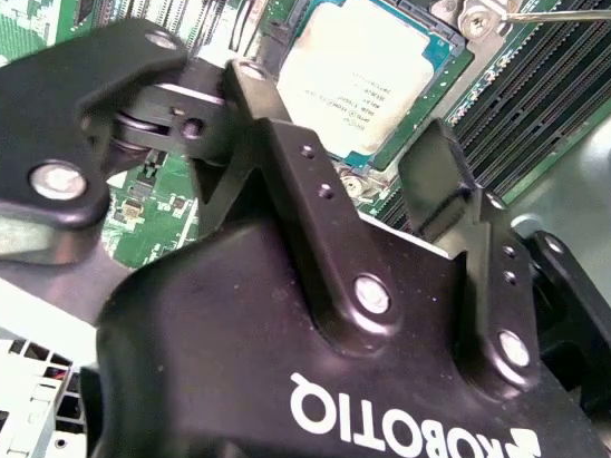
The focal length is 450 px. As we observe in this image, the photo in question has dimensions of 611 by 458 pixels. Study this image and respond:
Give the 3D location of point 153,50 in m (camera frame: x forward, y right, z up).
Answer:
(0.090, -0.031, 0.036)

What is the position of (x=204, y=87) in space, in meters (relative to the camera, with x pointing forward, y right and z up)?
(0.094, -0.021, 0.030)

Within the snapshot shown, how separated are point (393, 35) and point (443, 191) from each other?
0.165ft

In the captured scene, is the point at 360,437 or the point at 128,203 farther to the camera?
the point at 128,203

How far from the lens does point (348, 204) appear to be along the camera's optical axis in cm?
7.7

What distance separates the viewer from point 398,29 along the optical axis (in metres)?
0.13

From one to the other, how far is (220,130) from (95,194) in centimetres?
4.0

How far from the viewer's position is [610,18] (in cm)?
13.3

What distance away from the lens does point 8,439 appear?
0.675ft

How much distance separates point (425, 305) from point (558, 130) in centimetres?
12.0

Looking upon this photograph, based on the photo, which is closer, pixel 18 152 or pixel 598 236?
pixel 18 152

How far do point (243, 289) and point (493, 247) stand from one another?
5.4 cm

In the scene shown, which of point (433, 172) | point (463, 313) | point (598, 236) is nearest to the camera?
point (463, 313)

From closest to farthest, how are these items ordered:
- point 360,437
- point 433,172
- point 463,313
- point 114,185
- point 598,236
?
point 360,437, point 463,313, point 433,172, point 598,236, point 114,185

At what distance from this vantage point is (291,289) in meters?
0.07

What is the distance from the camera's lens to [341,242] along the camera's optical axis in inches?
2.69

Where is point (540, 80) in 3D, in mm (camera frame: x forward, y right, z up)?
(146, 78, 49)

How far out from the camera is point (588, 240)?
152 mm

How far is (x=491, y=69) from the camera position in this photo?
0.14 meters

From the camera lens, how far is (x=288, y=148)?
3.15 inches

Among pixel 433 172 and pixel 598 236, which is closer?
pixel 433 172

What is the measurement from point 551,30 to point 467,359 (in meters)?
0.12

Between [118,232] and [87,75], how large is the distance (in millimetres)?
131
